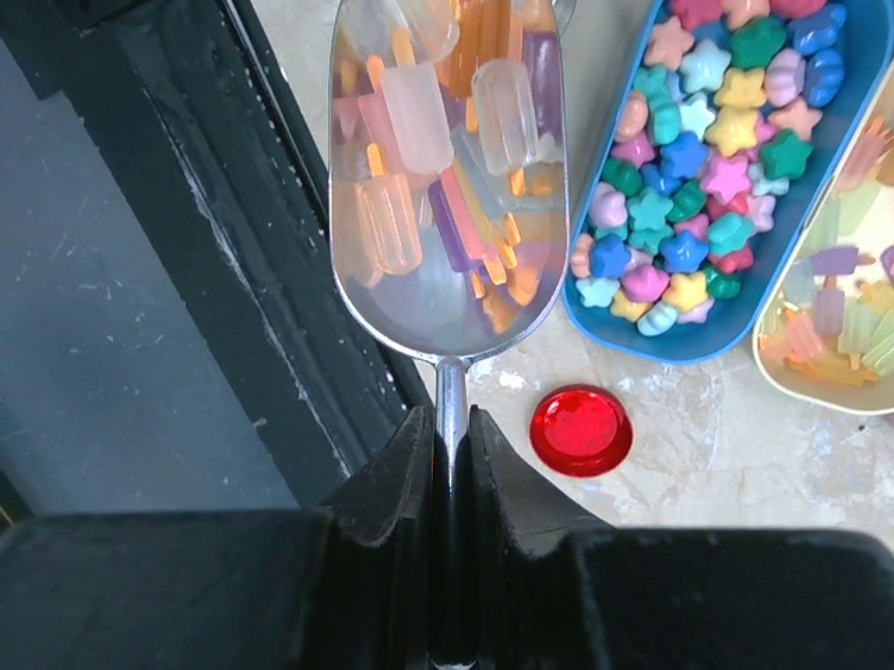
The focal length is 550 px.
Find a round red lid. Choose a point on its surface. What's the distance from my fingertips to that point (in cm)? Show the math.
Where the fingertips would meet: at (452, 410), depth ~ 14.9 cm
Round red lid: at (581, 432), depth ~ 36.0 cm
Forward = object depth - fingertip depth = 36.0 - 14.9 = 21.1 cm
Right of the fingertips ~ 8.2 cm
Down from the fingertips ~ 4.0 cm
Distance = sqrt(forward**2 + right**2 + down**2) = sqrt(21.1**2 + 8.2**2 + 4.0**2) = 23.0 cm
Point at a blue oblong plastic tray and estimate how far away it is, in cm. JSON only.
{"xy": [868, 35], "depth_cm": 23.4}
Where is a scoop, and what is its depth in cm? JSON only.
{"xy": [451, 247], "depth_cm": 13.0}
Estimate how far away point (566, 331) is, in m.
0.338
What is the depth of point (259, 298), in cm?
35.2
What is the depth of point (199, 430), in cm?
39.6
